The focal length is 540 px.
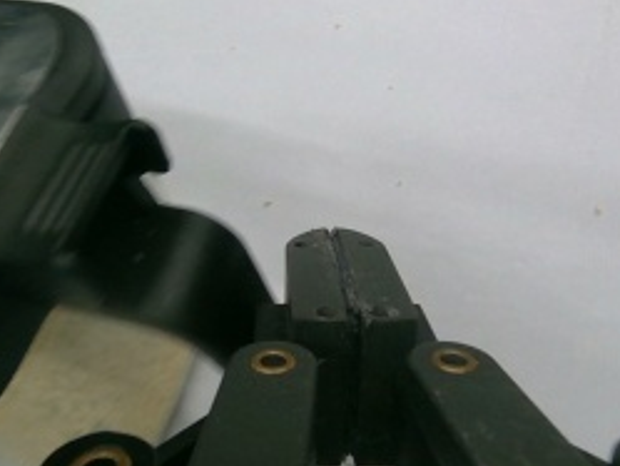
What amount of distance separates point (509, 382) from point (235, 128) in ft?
0.475

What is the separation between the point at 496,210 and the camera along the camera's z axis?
16.1cm

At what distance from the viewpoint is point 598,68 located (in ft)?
0.614

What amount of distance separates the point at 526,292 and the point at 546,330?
0.011 m

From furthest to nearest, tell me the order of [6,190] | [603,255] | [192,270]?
1. [603,255]
2. [192,270]
3. [6,190]

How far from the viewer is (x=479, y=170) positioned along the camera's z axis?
170 mm

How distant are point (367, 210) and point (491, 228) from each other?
0.036 m

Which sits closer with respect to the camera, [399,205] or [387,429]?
[387,429]

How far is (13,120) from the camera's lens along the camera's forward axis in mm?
77

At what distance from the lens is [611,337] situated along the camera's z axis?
0.136 metres

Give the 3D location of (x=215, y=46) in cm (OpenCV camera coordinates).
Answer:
(-3.8, -7.5, 21.8)

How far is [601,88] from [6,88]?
6.93 inches

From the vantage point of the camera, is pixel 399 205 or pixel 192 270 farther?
pixel 399 205

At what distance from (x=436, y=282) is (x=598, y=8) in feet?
0.426

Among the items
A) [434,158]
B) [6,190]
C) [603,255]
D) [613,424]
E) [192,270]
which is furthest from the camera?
[434,158]

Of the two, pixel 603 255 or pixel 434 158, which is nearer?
pixel 603 255

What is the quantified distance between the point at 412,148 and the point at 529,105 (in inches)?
1.64

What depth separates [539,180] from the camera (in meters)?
0.165

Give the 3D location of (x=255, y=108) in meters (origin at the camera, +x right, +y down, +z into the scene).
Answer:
(-0.020, -0.045, 0.196)

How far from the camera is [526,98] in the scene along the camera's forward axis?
0.604 ft

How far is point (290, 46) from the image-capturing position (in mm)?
212

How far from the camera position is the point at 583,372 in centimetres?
13.3

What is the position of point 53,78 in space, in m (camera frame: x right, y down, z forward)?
(-0.039, -0.023, 0.081)
